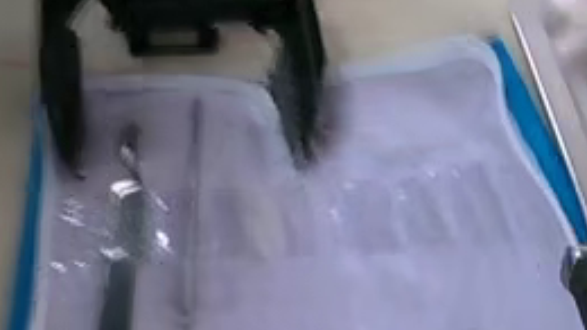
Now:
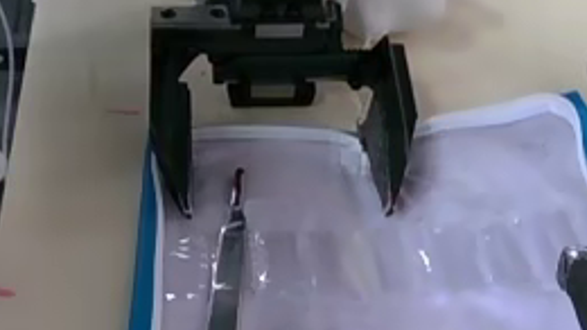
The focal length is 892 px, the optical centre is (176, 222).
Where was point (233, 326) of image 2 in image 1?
[129, 298]
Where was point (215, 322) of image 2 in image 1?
[111, 293]
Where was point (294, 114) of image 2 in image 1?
[197, 62]
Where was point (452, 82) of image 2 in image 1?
[366, 27]
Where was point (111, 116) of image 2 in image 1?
[0, 68]
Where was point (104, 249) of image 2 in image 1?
out of view
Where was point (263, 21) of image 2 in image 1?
out of view
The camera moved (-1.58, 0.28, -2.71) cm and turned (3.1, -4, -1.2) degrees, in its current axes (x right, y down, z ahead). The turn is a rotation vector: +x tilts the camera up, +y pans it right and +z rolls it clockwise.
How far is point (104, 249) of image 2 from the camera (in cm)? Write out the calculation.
In image 1: out of view, so can't triangulate
Depth ≈ 32.7 cm
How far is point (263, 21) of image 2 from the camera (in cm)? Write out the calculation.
In image 1: out of view, so can't triangulate
Depth ≈ 33.8 cm
